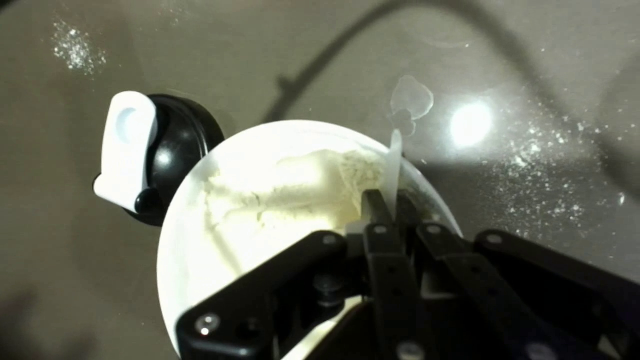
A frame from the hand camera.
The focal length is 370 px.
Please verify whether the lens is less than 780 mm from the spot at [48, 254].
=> yes
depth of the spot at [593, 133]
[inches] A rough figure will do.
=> 8 in
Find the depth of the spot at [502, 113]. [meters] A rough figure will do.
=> 0.21 m
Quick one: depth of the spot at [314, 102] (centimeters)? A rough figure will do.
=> 24 cm
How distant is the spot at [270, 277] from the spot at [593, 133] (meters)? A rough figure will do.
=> 0.19 m
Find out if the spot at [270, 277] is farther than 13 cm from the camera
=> no
